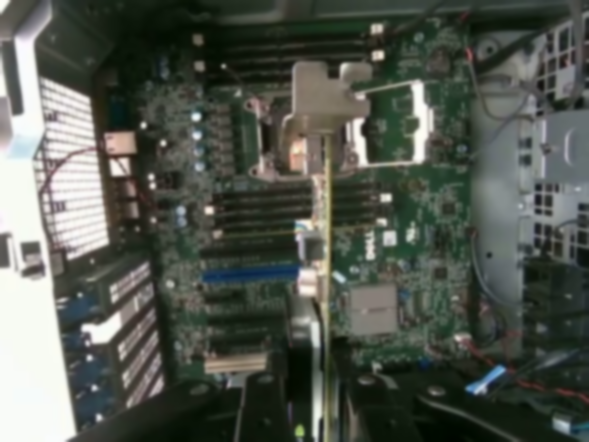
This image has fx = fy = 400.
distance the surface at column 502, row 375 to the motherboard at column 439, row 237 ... 0.119 m
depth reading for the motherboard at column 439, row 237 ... 0.350 m
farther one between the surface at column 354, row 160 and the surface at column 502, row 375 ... The surface at column 354, row 160
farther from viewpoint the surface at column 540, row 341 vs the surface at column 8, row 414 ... The surface at column 8, row 414
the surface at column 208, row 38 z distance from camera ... 0.322 m
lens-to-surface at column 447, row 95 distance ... 0.346 m
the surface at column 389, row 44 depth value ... 0.335 m
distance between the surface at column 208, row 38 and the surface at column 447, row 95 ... 0.207 m
